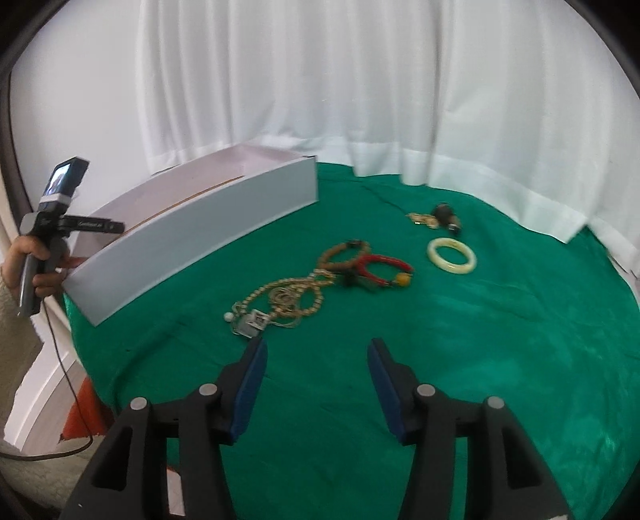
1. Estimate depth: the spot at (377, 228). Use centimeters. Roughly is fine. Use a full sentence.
The camera is separated from the spot at (377, 228) by 40 cm.
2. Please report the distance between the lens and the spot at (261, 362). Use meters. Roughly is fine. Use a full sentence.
The spot at (261, 362) has a depth from the camera of 0.10 m.
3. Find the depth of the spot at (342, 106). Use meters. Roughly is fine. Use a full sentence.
From where the picture was taken, the spot at (342, 106) is about 0.52 m away.
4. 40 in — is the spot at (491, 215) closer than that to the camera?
yes
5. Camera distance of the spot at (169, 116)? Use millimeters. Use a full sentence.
The distance from the camera to the spot at (169, 116) is 723 mm.
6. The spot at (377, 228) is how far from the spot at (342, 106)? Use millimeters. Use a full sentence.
The 3D distance between the spot at (342, 106) and the spot at (377, 228) comes to 376 mm.
